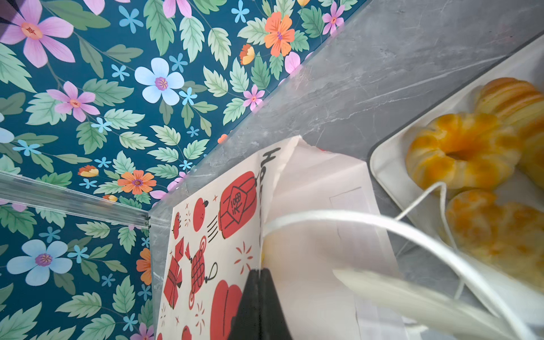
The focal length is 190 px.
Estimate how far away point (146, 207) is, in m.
0.585
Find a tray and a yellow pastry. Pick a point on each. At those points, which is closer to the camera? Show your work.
Tray: at (391, 165), depth ≈ 26.8 cm
Yellow pastry: at (465, 150), depth ≈ 20.6 cm
Comparison: 20.6 < 26.8
Closer to the camera: yellow pastry
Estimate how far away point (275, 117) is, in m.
0.431
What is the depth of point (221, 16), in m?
0.359
